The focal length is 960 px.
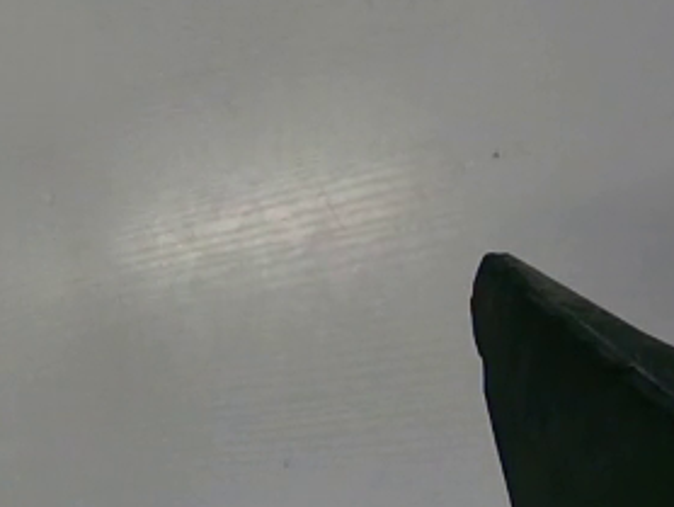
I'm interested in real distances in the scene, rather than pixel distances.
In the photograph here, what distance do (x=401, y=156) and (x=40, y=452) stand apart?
0.745ft

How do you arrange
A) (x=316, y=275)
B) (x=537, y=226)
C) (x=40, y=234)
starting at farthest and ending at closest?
1. (x=40, y=234)
2. (x=316, y=275)
3. (x=537, y=226)

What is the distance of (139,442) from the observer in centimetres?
44.6

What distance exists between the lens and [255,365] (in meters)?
0.43

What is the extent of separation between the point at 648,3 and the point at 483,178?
3.63 inches

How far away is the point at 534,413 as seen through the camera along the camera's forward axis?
0.409ft

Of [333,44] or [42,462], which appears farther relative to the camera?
[42,462]

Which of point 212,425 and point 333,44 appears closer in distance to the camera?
point 333,44

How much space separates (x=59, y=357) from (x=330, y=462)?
0.458 ft

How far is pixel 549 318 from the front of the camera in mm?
118

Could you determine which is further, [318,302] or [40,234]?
[40,234]

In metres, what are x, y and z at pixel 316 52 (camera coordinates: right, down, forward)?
(-0.009, -0.087, 0.409)

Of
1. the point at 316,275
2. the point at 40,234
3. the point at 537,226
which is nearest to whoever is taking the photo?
the point at 537,226

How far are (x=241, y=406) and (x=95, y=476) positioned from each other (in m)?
0.08

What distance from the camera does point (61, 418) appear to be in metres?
0.46

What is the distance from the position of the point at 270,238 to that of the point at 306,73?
0.243ft

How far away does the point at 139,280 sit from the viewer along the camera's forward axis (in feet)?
1.44

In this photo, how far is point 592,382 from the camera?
0.10 metres

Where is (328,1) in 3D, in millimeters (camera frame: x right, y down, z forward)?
(-4, -109, 405)

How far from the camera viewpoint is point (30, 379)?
460mm

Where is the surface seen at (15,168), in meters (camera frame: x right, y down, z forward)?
(-0.158, -0.041, 0.454)

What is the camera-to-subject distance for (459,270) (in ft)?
1.31

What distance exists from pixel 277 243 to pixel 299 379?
2.35 inches
